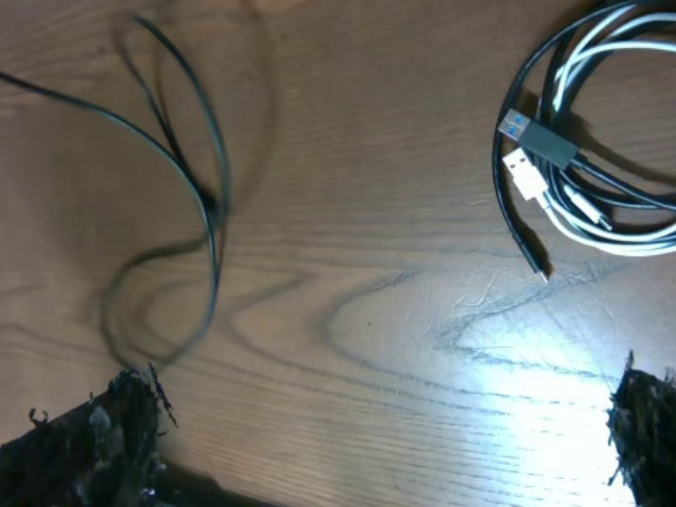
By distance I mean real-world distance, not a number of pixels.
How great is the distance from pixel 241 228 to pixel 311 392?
5.32 inches

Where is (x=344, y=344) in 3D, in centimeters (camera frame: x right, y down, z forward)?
(0.5, 6.4, 32.4)

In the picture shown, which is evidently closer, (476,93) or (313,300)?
(476,93)

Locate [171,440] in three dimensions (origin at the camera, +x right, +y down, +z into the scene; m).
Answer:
(-0.161, 0.181, 0.456)

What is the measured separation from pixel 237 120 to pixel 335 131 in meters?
0.085

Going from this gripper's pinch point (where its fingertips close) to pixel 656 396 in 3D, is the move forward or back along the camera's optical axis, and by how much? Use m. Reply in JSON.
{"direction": "back", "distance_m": 0.021}

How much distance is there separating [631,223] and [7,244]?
2.033 feet

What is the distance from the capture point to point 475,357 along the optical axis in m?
0.274

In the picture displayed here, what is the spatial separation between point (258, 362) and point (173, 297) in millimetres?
102

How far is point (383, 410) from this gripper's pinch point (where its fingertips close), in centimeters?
23.6

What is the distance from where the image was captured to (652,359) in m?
0.222

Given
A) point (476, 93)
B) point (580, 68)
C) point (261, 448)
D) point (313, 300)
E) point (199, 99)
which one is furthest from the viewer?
point (261, 448)

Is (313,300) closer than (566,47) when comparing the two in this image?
No

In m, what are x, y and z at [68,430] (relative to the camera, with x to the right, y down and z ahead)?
(-0.043, 0.029, 0.077)

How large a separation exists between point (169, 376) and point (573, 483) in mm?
346

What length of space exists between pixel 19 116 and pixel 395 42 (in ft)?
1.383

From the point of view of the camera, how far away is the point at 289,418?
36.6cm

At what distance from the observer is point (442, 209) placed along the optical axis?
268 mm

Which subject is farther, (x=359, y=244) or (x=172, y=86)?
(x=172, y=86)

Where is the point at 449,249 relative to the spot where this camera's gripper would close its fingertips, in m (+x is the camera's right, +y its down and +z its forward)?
(0.060, -0.037, 0.176)

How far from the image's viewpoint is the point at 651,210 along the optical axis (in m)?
0.210

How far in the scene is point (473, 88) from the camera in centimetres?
24.5

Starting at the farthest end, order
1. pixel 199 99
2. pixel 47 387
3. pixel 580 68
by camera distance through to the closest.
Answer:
1. pixel 47 387
2. pixel 199 99
3. pixel 580 68

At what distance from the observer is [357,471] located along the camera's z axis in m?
0.339

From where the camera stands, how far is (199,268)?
1.275 feet

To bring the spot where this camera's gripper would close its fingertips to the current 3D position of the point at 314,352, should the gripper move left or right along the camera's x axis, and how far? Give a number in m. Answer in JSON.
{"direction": "left", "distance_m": 0.024}

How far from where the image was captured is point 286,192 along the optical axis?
0.326 m
